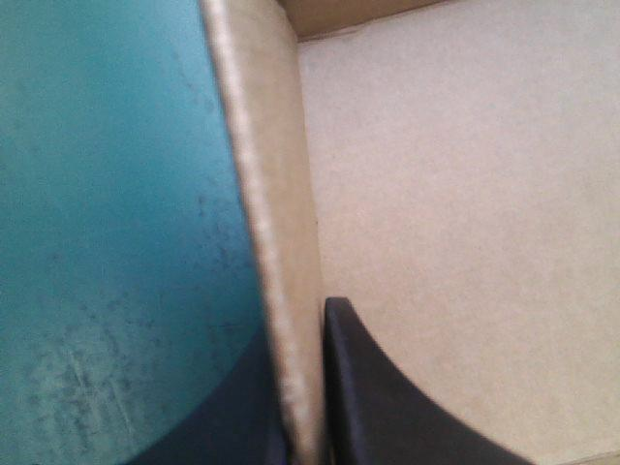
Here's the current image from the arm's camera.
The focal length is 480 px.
depth of the point at (66, 335) ... 216 mm
extra camera distance the point at (59, 186) compared to the point at (414, 407) ... 149 mm
distance camera to the point at (35, 168) ... 222 mm
